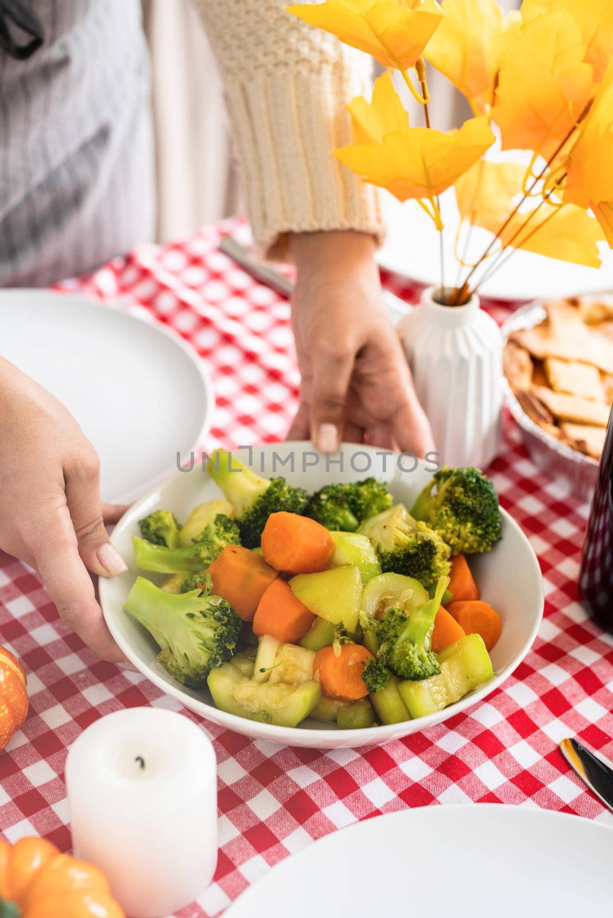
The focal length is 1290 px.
Length of the straight line joining the broccoli floret at (185,629) and the knife at (286,284)? 40.3 cm
Tell me the distance between the camera and the broccoli floret at (185,629). 61.8 cm
Which sits in front relative to the camera, the white fluted vase or the knife at (286,284)? The white fluted vase
What's the camera-distance offset of the point at (71,7) beyond the point at (236,650)? 27.4 cm
Estimate the distance from the camera to the bowl of vegetables at (324,593). 61.3 cm
How far from the camera would you say the point at (414,443) is? 75.7 cm
Compute the depth of the foil pie pan in camera coordinates. 77.8 cm
